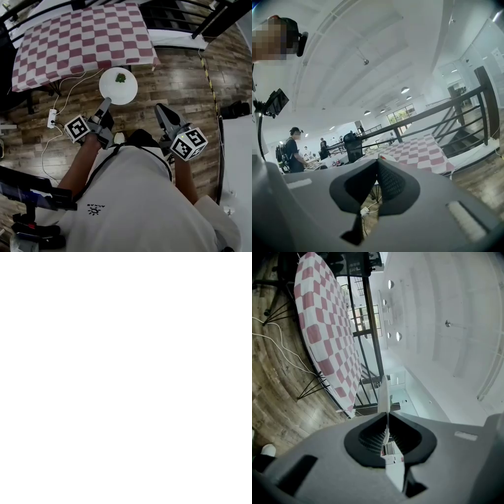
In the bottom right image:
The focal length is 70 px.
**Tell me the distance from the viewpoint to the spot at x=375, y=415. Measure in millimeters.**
About 96 millimeters from the camera.

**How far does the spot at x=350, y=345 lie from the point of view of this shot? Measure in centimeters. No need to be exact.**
The depth is 75 centimeters.

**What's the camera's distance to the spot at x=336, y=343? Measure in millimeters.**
Around 480 millimeters.

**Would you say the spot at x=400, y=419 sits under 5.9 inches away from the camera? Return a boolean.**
true

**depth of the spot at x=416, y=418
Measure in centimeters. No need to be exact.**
Close to 8 centimeters.

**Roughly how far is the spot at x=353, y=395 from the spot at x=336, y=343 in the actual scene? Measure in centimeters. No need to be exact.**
Straight line: 44 centimeters.

